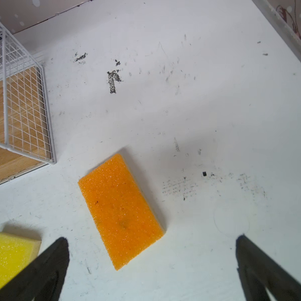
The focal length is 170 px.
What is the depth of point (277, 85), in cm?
25.1
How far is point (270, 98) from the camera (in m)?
0.247
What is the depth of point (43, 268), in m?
0.073
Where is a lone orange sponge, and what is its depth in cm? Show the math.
Location: (121, 210)
Edge pixels: (94, 169), (140, 252)
Apparent size = √((140 − 94)² + (252 − 169)²) = 95 px
Actual size ≈ 11.5 cm
Distance from the camera = focal length × actual size ÷ apparent size = 170 × 11.5 ÷ 95 = 20.6 cm
